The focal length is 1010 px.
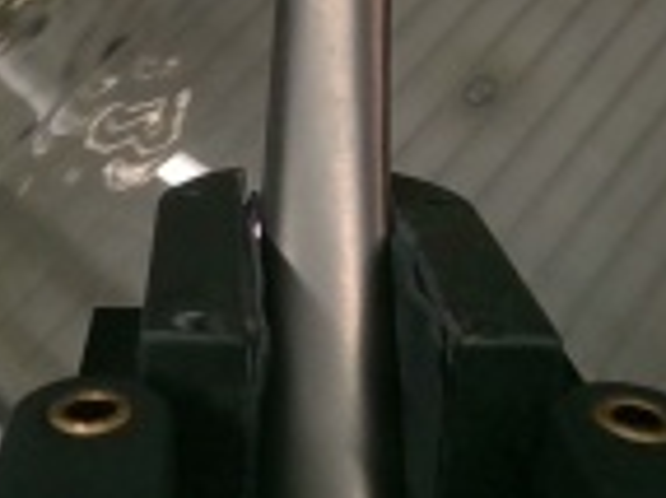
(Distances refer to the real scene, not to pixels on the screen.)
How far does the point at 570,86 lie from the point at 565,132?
13mm

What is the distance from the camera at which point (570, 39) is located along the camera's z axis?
9.92 inches

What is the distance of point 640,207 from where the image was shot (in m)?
0.237

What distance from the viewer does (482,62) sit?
248 millimetres

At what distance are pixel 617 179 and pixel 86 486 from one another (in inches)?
7.67

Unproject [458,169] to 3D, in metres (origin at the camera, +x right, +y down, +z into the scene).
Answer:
(0.028, -0.019, 0.238)

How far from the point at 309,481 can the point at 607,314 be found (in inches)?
6.05

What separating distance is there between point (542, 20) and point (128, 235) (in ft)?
0.375

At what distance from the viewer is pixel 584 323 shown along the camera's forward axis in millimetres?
227

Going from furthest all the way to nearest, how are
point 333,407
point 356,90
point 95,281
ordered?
1. point 95,281
2. point 356,90
3. point 333,407

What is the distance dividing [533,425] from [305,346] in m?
0.023

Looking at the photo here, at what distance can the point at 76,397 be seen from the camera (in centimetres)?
7.4

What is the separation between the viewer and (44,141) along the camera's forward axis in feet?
0.765

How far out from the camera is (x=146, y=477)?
0.215ft

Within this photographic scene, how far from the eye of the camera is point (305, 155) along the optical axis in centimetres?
10.9

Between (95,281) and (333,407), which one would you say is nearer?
(333,407)

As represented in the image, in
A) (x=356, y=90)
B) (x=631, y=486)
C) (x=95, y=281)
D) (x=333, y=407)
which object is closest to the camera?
(x=631, y=486)

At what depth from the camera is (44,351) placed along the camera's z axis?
21.7cm

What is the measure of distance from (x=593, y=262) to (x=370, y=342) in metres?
0.148

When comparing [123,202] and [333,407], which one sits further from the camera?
[123,202]

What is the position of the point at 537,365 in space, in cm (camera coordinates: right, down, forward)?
(1.5, 0.8, 7.8)

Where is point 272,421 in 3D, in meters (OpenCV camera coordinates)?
(-0.006, 0.015, 0.090)
